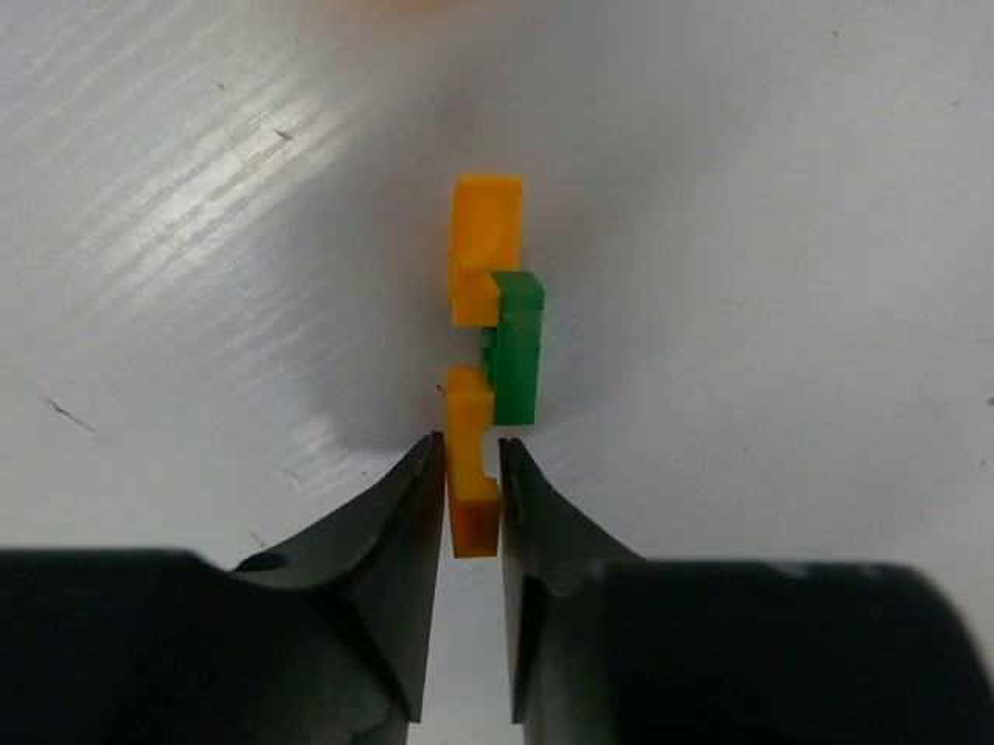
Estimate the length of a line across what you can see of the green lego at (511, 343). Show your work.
True size: about 3.4 cm
Edges: (505, 425), (517, 272)
Size in the image = sqrt((517 - 505)^2 + (425 - 272)^2) = 153 px
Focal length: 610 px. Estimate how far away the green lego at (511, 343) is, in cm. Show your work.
Depth = focal length * true size / size in the image = 610 * 3.4 / 153 = 13.6 cm
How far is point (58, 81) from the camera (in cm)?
11.1
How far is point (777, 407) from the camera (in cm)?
16.7
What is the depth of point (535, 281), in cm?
12.8
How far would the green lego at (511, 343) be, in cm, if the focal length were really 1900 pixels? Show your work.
Depth = focal length * true size / size in the image = 1900 * 3.4 / 153 = 42.2 cm
